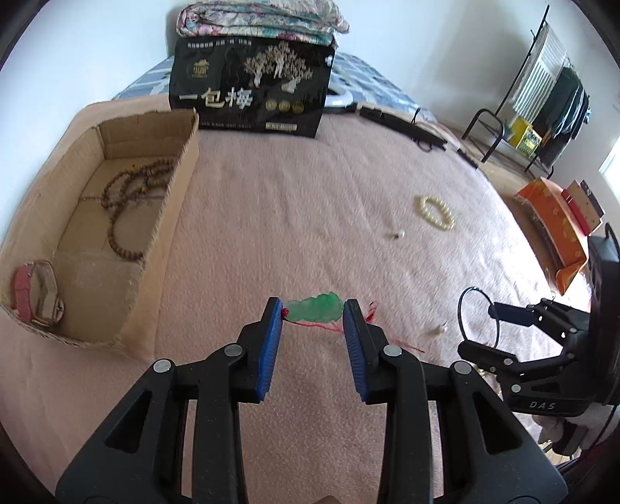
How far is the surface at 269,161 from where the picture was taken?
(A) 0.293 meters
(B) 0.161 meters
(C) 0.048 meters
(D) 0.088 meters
(A) 0.293 meters
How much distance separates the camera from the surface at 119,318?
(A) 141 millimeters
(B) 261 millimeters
(A) 141 millimeters
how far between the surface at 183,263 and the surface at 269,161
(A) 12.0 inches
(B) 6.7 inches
(B) 6.7 inches
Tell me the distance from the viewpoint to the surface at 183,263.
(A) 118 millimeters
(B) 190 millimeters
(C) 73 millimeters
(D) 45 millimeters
(B) 190 millimeters
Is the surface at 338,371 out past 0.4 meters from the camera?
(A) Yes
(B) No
(B) No
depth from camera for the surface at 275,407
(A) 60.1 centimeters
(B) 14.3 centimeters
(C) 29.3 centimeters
(B) 14.3 centimeters
